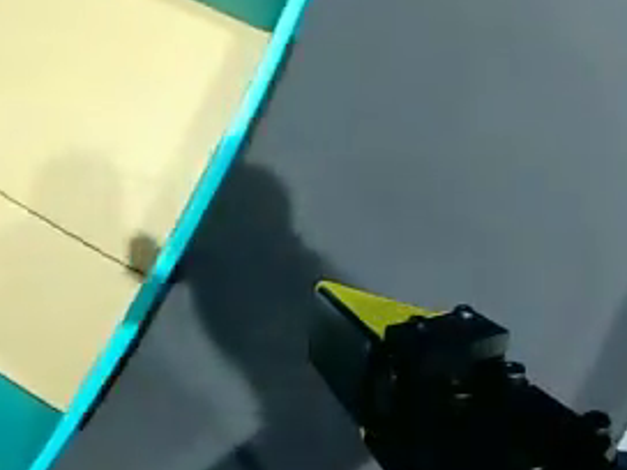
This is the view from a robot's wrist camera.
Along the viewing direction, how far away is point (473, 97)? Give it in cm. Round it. About 40 cm
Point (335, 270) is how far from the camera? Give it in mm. About 390 mm
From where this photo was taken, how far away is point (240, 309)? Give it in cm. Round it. About 38 cm
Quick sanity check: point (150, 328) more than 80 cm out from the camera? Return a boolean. False
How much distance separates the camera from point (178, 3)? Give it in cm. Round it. About 33 cm
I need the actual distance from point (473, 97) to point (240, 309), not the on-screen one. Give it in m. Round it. About 0.26 m
